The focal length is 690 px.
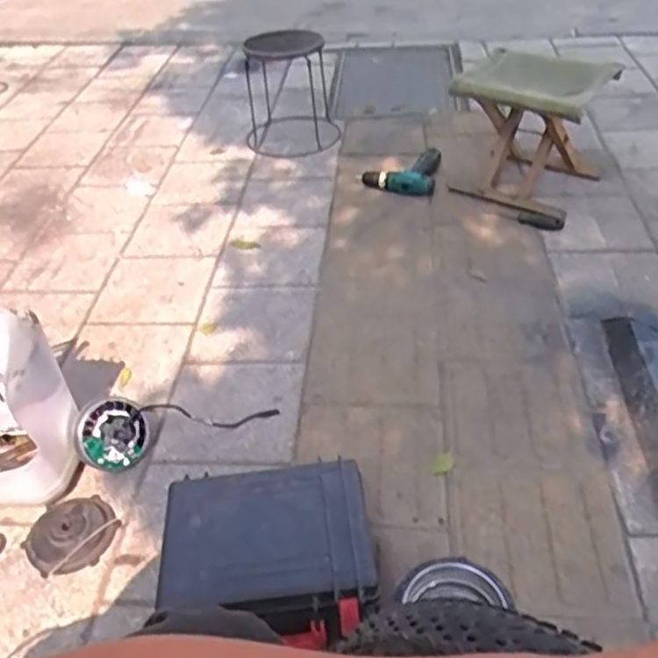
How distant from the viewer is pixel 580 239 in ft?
5.040

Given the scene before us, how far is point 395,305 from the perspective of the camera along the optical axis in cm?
138.2

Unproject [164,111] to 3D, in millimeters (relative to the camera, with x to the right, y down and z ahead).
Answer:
(-517, -682, 2169)

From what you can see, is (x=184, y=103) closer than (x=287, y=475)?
No

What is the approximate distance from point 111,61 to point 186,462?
1917 mm

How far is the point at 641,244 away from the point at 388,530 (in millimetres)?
903

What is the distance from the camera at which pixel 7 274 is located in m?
1.599

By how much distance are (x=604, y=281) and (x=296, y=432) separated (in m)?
0.717

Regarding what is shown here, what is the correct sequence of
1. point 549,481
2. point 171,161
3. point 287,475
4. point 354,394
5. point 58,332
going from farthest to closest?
1. point 171,161
2. point 58,332
3. point 354,394
4. point 549,481
5. point 287,475

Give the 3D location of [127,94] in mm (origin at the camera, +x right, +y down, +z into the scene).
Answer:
(-691, -805, 2368)

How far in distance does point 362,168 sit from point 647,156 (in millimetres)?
724

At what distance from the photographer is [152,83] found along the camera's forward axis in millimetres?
2338

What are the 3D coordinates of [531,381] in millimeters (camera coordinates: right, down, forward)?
(359, 93, 1224)

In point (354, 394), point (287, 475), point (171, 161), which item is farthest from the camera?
point (171, 161)

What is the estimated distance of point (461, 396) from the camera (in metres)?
1.222

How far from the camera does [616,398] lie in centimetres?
117.6

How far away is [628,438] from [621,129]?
1072mm

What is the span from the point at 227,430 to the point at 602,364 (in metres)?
0.674

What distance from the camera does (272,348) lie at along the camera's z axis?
1348mm

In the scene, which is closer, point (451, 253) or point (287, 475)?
point (287, 475)

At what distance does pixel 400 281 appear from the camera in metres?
1.450

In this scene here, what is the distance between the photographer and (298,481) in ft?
3.139

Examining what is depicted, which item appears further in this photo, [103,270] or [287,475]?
[103,270]
